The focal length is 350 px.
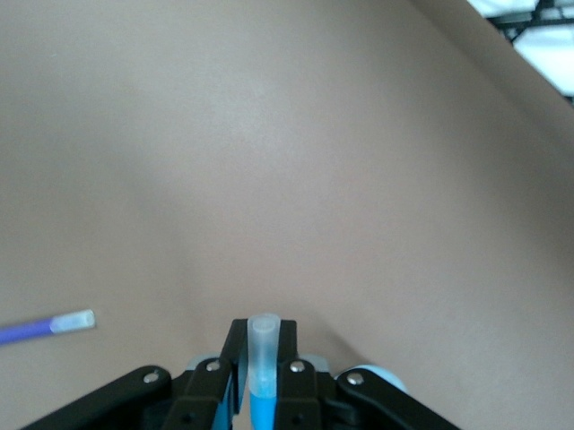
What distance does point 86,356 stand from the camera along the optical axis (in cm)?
33.5

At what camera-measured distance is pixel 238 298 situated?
334 mm

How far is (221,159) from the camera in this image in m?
0.343

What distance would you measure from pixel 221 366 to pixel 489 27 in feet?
1.295

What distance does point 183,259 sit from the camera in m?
0.338

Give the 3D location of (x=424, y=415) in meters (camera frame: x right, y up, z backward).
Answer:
(0.037, -0.054, -0.094)

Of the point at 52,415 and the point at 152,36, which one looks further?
the point at 152,36

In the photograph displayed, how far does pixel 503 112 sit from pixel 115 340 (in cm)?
43.9

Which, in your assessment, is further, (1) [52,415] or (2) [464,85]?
(2) [464,85]

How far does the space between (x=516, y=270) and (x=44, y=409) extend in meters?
0.473

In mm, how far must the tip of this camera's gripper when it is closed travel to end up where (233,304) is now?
177

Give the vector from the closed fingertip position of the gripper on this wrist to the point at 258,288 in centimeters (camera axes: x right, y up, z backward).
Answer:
(-1.9, -1.0, -17.0)

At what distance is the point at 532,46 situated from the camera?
0.340m

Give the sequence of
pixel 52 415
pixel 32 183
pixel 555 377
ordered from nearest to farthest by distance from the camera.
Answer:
1. pixel 52 415
2. pixel 555 377
3. pixel 32 183

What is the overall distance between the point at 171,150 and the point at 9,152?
0.168 meters

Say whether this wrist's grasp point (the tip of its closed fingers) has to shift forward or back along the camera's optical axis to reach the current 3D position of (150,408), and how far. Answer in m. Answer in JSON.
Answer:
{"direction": "back", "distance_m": 0.061}

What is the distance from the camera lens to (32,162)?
1.145 ft

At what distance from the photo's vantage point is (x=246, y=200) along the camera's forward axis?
0.340 m

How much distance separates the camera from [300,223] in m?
0.336

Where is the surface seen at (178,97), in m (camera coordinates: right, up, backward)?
(-0.111, 0.120, -0.348)

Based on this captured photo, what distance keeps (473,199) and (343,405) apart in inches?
11.28

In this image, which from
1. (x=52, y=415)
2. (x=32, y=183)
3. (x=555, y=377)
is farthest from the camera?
(x=32, y=183)

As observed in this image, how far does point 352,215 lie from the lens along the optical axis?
0.335m

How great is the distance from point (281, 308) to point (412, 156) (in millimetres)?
194

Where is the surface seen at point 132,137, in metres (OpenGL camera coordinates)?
(-0.158, 0.079, -0.347)

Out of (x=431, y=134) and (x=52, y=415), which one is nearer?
(x=52, y=415)

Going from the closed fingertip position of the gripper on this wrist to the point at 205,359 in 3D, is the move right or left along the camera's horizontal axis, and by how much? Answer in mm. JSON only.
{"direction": "left", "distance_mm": 19}
